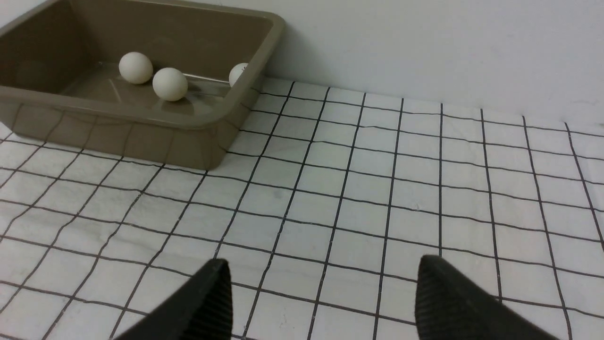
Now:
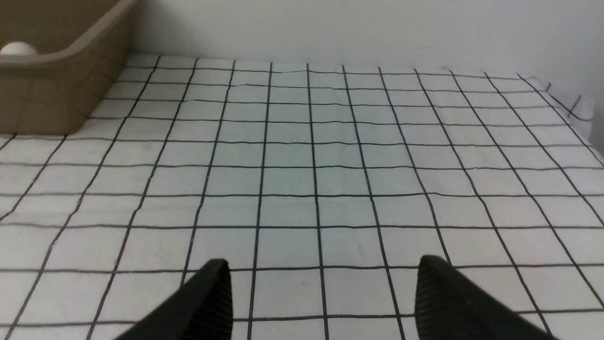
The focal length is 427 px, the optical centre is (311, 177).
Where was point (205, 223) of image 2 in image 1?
[326, 300]
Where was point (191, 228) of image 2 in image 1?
[314, 303]
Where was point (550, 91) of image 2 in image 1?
out of view
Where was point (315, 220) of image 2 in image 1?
hidden
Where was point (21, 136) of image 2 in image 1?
[169, 166]
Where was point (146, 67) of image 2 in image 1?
[280, 95]
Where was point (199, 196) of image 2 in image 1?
[322, 264]
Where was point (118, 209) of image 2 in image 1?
[249, 265]
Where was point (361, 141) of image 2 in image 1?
[494, 218]
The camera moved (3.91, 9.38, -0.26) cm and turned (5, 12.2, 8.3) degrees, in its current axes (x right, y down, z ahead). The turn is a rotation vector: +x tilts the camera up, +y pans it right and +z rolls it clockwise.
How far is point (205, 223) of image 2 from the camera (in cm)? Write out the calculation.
Same point in image 1: (326, 300)
Lens distortion: small
Without the rotation = (326, 300) rotated by (-5, -12.2, -8.3) degrees = (255, 346)
Shift in y = 346 - 223 = 123 px
Pixels from centre = 346 - 177 = 169 px
Depth = (focal length × move down - pixels from centre × move ahead) / shift = (427 × 9.38 - 169 × (-0.26)) / 123 = (4005.26 - (-43.94)) / 123 = 4049.2 / 123 = 32.9 cm
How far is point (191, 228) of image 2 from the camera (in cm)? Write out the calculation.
Same point in image 1: (314, 303)
Lens distortion: small
Without the rotation = (314, 303) rotated by (-5, -12.2, -8.3) degrees = (243, 352)
Shift in y = 352 - 228 = 124 px
Pixels from centre = 352 - 177 = 175 px
Depth = (focal length × move down - pixels from centre × move ahead) / shift = (427 × 9.38 - 175 × (-0.26)) / 124 = (4005.26 - (-45.5)) / 124 = 4050.76 / 124 = 32.7 cm
